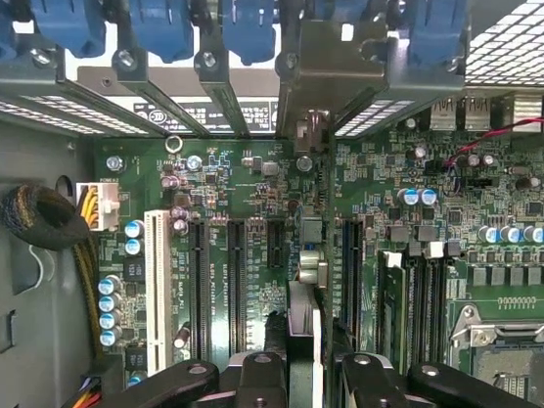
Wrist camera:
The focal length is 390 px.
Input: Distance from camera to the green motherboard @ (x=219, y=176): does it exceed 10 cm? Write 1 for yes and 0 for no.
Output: 1
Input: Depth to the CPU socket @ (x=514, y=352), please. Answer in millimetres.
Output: Roughly 209 mm.
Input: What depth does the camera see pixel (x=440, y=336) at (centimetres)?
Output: Roughly 20.8 cm.
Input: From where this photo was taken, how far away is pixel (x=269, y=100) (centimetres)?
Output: Roughly 20.7 cm.
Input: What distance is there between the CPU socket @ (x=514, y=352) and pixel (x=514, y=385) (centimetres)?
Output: Roughly 2.0 cm.
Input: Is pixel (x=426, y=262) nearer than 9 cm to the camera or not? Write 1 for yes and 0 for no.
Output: 0
